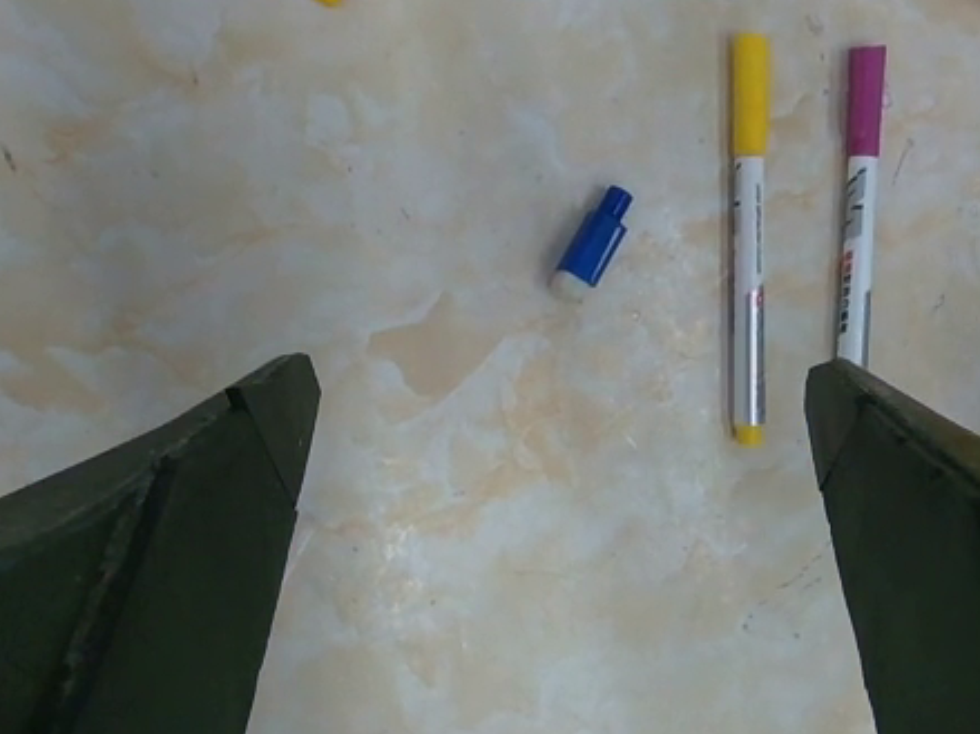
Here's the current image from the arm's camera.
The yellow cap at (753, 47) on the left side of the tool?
nope
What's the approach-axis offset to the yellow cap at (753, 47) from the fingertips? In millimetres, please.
169 mm along the approach axis.
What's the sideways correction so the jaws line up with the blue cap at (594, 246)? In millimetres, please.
10 mm to the right or so.
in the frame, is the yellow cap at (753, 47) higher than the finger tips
Yep.
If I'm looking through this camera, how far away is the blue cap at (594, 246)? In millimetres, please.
Roughly 280 mm.
